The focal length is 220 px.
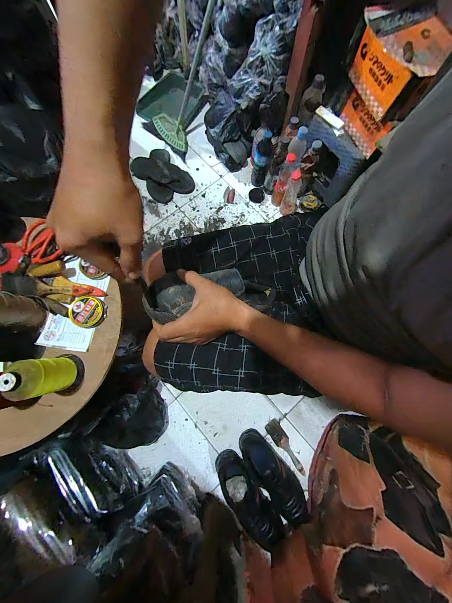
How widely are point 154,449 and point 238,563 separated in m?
0.37

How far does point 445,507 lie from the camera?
0.37 metres

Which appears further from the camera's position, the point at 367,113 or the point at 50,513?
the point at 367,113

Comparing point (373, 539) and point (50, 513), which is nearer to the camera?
point (373, 539)

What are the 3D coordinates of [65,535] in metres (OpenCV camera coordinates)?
(-0.361, 0.526, 0.491)

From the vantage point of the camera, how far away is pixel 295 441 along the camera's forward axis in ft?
2.47

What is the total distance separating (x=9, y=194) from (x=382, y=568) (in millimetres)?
1167

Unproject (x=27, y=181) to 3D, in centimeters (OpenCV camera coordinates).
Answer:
(-50.7, -30.6, 55.5)

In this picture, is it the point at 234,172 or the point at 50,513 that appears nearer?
the point at 50,513

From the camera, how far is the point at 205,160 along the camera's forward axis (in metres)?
1.03

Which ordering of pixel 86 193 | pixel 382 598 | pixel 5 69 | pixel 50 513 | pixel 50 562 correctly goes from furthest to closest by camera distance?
pixel 5 69 → pixel 50 513 → pixel 50 562 → pixel 382 598 → pixel 86 193

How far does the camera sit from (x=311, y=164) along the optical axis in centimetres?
80.4

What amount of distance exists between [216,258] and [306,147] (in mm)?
721

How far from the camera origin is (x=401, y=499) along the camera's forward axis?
447 mm

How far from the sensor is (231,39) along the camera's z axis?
2.693ft

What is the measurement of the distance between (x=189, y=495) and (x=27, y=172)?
39.39 inches

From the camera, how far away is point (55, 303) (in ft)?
1.62

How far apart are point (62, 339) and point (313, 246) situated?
55.4 cm

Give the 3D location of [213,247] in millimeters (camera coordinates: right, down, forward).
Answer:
(-24, -101, 407)

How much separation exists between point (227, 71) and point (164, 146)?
39.9 centimetres

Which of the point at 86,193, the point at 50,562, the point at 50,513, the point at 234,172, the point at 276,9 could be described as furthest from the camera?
the point at 234,172

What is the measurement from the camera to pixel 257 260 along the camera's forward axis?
16.62 inches

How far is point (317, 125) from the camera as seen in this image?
765mm
